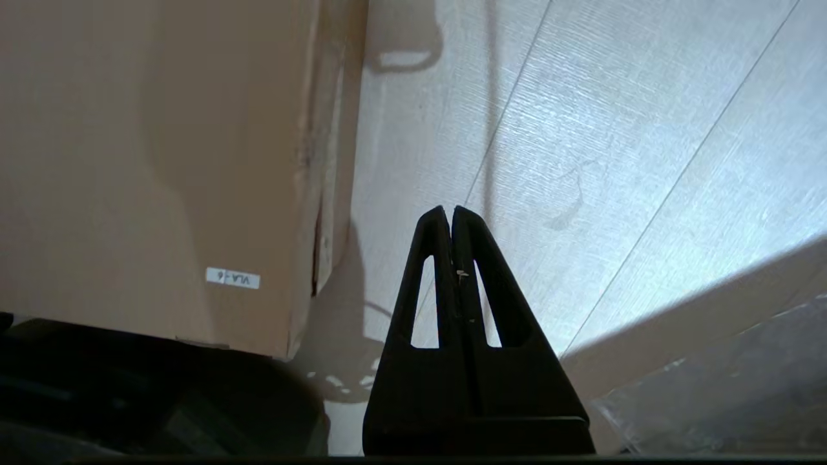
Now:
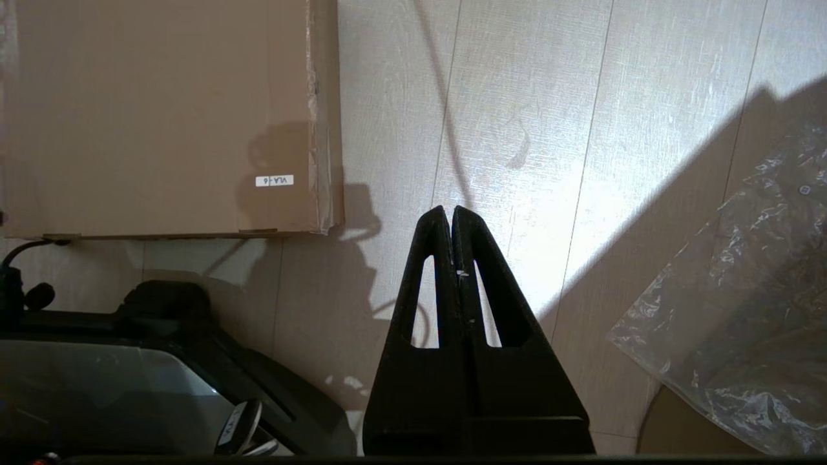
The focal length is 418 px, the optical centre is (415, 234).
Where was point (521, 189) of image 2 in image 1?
[554, 251]
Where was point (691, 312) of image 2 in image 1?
[689, 401]
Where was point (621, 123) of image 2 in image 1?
[701, 207]
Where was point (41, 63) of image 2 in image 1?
out of view
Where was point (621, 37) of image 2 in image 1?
[753, 103]
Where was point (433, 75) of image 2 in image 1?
[486, 97]
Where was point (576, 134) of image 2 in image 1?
[642, 207]
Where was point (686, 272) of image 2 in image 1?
[701, 367]
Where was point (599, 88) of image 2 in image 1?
[693, 160]
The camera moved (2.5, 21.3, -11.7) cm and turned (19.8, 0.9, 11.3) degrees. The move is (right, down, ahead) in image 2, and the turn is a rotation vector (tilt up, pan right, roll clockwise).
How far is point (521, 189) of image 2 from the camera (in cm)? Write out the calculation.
Match in image 1: (554, 251)
Lens distortion: small
With the camera's turn undone = (554, 251) rotated by (-19.8, -0.9, -11.3) degrees = (571, 372)
Parallax in y = 372 - 189 = 183 px
Pixels from centre = 372 - 234 = 138 px
Depth = (focal length × move down - pixels from centre × move ahead) / parallax = (418 × 21.3 - 138 × (-11.7)) / 183 = (8903.4 - (-1614.6)) / 183 = 10518 / 183 = 57.5 cm
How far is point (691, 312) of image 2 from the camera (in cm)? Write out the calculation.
Match in image 1: (689, 401)
Lens distortion: small
With the camera's turn undone = (689, 401) rotated by (-19.8, -0.9, -11.3) degrees = (783, 524)
Parallax in y = 524 - 312 = 212 px
Pixels from centre = 524 - 234 = 290 px
Depth = (focal length × move down - pixels from centre × move ahead) / parallax = (418 × 21.3 - 290 × (-11.7)) / 212 = (8903.4 - (-3393)) / 212 = 12296.4 / 212 = 58.0 cm
